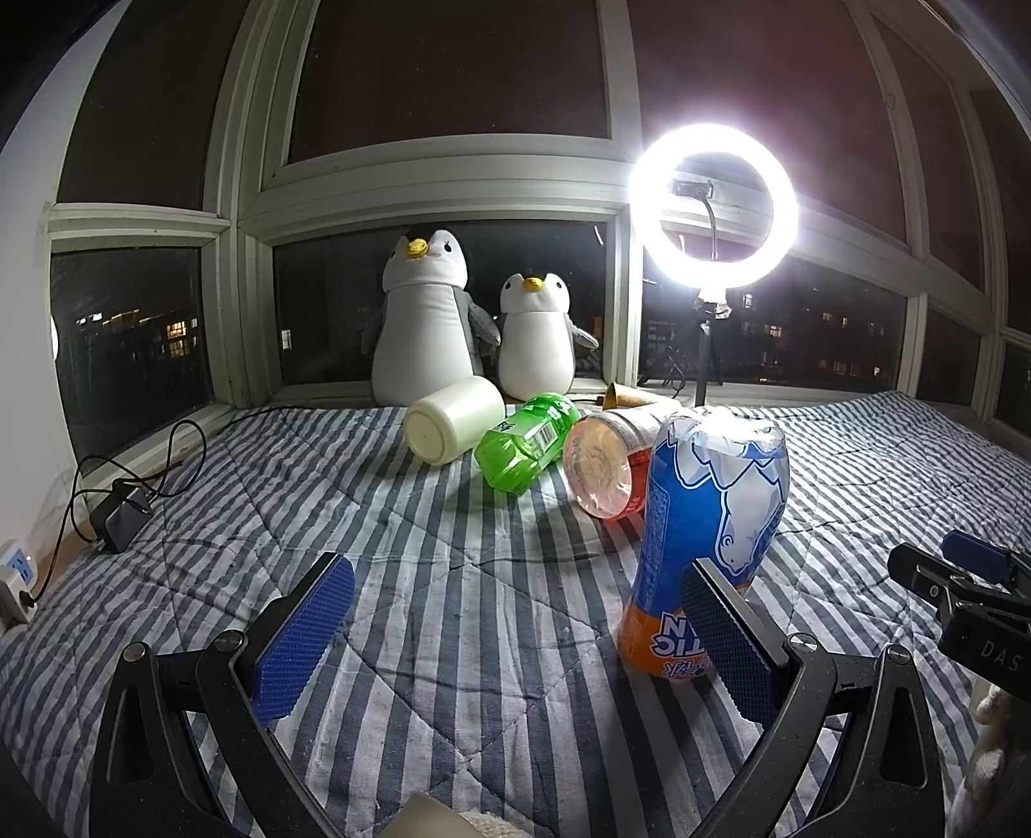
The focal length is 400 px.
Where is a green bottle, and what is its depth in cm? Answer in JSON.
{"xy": [513, 452], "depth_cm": 33.6}
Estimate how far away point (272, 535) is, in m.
0.276
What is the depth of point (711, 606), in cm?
9.0
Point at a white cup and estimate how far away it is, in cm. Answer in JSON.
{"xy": [445, 423], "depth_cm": 38.2}
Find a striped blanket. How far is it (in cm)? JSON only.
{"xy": [474, 679], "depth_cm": 17.1}
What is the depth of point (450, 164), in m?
0.521
